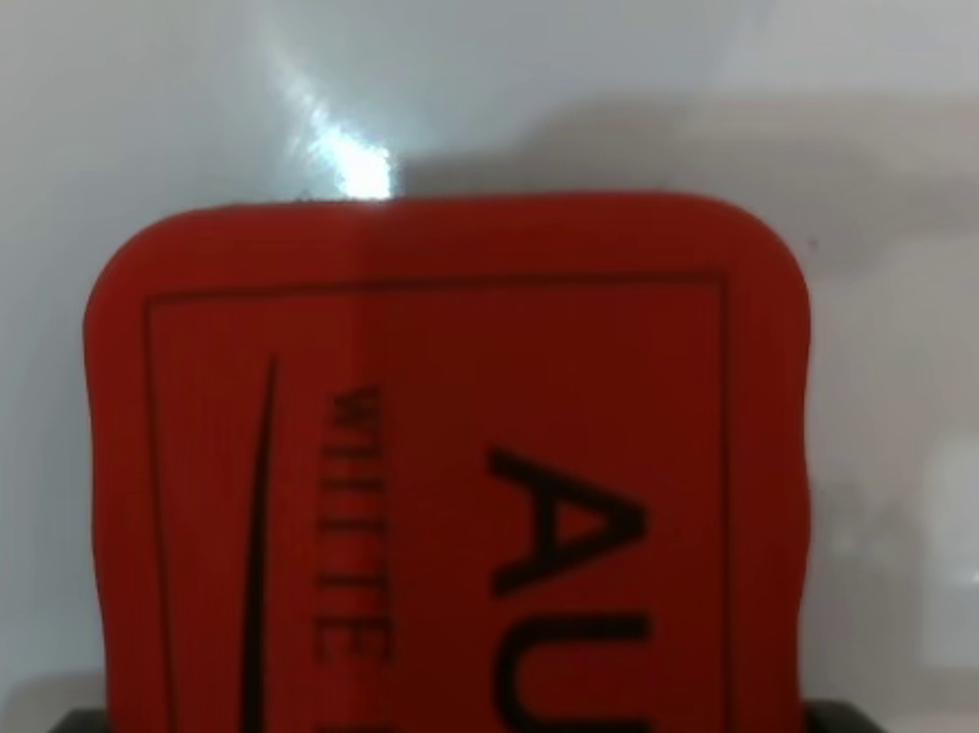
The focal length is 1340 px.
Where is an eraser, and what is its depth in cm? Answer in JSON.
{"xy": [450, 572], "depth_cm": 9.6}
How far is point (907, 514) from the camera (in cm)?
11.9
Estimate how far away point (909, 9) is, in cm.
11.4
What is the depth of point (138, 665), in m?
0.098
